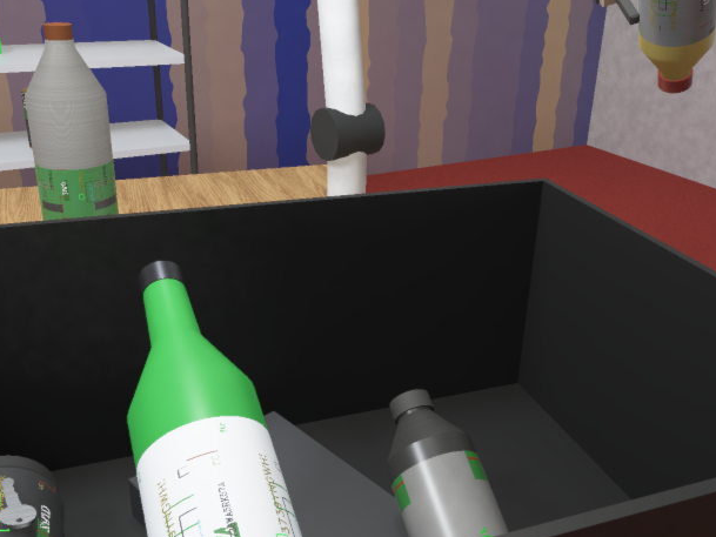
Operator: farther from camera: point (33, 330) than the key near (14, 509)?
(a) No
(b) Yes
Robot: b
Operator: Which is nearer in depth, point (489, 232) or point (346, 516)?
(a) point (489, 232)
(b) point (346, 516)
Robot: b
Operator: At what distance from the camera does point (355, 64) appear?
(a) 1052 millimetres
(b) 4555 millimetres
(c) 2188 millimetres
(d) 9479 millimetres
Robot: a
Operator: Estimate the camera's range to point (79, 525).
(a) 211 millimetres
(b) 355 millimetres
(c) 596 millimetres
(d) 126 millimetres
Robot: c
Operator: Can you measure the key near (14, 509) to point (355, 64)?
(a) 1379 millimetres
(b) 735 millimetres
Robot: b
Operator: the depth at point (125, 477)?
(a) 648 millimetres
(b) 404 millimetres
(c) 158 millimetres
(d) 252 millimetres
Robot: a
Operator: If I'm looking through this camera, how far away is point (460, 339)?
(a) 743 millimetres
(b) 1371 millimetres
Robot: a
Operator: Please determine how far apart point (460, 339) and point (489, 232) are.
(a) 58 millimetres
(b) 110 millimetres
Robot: b
